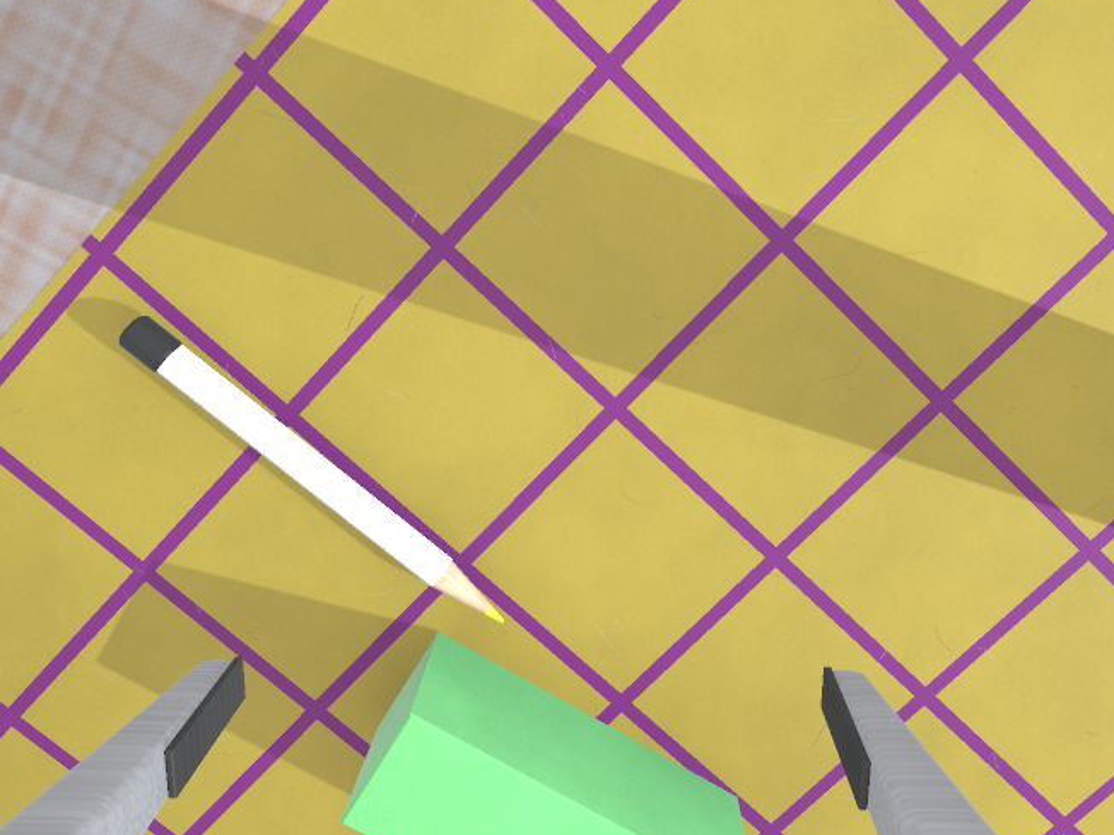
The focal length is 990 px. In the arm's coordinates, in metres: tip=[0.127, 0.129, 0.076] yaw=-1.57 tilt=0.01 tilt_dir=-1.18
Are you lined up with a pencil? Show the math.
Pencil: at (298, 460)
Going straight down, the gripper lands at: (566, 438)
Offset right in the image ≈ -0.066 m
Offset up in the image ≈ -0.004 m
Image right, in the arm's axes = (cos(yaw), sin(yaw)) = (cos(-1.57), sin(-1.57)) = (0.001, -1.000)
Image up, in the arm's axes = (-sin(yaw), cos(yaw)) = (1.000, 0.001)
Move = offset right × image right + offset up × image up = -0.066 × (0.001, -1.000) + (-0.004) × (1.000, 0.001) = (-0.004, 0.066) m
Target = tip + move = (0.127, 0.129) + (-0.004, 0.066) = (0.123, 0.195) m
Length of the move = √((-0.004)² + 0.066²) = 0.066 m
Lined up (within 0.02 m)? 0.066 ≥ 0.02, so no
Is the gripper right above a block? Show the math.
Block: at (520, 770)
Going straight down, the gripper lands at: (566, 438)
Offset right in the image ≈ -0.009 m
Offset up in the image ≈ -0.069 m
Image right, in the arm's axes = (cos(yaw), sin(yaw)) = (cos(-1.57), sin(-1.57)) = (0.001, -1.000)
Image up, in the arm's axes = (-sin(yaw), cos(yaw)) = (1.000, 0.001)
Move = offset right × image right + offset up × image up = -0.009 × (0.001, -1.000) + (-0.069) × (1.000, 0.001) = (-0.069, 0.009) m
Target = tip + move = (0.127, 0.129) + (-0.069, 0.009) = (0.058, 0.138) m
Length of the move = √((-0.069)² + 0.009²) = 0.070 m
Lined up (within 0.02 m)? 0.070 ≥ 0.02, so no
